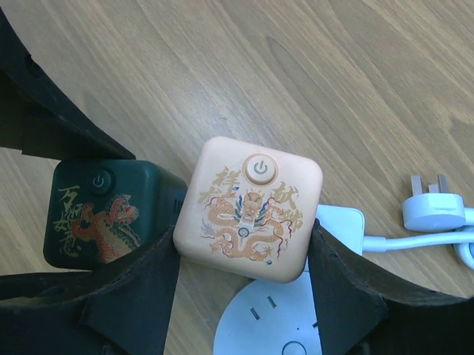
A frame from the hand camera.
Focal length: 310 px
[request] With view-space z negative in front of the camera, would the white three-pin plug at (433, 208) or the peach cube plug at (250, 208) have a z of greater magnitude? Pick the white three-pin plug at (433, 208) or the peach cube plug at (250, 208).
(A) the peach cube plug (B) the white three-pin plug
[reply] (B) the white three-pin plug
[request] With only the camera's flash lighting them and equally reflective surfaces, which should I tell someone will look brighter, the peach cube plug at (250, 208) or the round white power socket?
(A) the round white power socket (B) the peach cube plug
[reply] (B) the peach cube plug
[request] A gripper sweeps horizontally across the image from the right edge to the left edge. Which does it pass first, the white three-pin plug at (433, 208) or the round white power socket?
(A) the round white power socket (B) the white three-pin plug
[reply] (B) the white three-pin plug
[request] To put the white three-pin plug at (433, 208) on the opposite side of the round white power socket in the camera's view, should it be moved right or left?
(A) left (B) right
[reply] (A) left
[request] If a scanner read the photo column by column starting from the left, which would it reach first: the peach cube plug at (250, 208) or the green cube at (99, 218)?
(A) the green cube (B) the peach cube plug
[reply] (A) the green cube
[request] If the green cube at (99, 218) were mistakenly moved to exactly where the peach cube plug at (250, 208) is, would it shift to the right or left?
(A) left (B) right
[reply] (B) right
